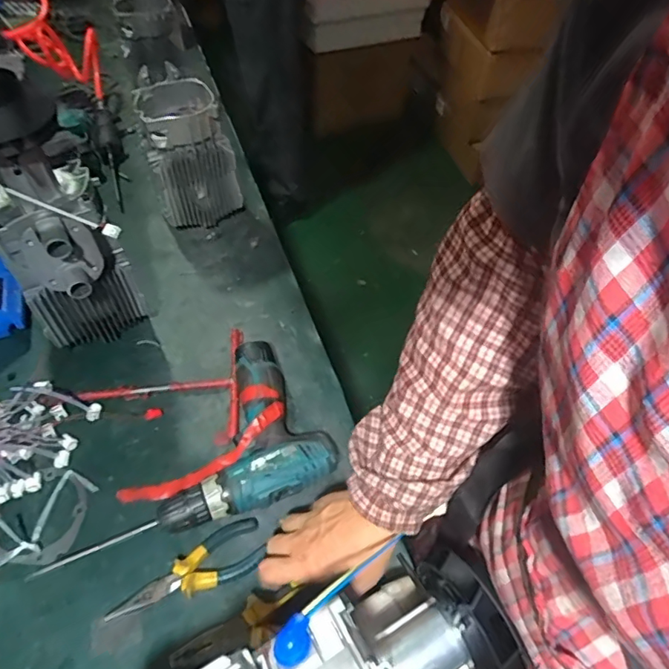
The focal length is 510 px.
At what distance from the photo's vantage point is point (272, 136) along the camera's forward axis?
6.198 feet

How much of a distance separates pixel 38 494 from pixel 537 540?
0.53 metres

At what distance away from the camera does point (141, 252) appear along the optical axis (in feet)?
2.64

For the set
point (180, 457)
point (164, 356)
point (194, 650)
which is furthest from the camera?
point (164, 356)

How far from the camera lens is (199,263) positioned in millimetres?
819

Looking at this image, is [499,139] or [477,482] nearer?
[499,139]

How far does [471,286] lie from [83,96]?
122.2 cm

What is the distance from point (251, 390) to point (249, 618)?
235 mm

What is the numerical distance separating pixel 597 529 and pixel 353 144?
7.438ft

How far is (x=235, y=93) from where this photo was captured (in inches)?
65.77

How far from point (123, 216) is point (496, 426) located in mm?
749

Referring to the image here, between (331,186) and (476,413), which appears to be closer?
(476,413)

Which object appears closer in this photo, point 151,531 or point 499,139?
point 499,139

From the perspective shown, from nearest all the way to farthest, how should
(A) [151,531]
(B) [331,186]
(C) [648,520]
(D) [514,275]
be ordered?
(C) [648,520] < (D) [514,275] < (A) [151,531] < (B) [331,186]

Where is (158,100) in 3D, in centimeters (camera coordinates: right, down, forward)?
(-26.5, -35.4, 76.8)

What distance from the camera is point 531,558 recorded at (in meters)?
0.30

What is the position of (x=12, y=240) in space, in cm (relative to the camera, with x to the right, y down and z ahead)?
(-33.1, -9.8, 53.2)

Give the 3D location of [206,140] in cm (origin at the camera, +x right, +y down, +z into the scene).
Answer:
(-19.0, -29.1, 76.1)

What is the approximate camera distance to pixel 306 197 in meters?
2.06

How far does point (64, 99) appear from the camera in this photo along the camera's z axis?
3.789ft

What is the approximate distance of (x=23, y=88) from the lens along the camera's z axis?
500 mm

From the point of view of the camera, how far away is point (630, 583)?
0.595 ft

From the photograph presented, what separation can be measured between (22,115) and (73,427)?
350mm
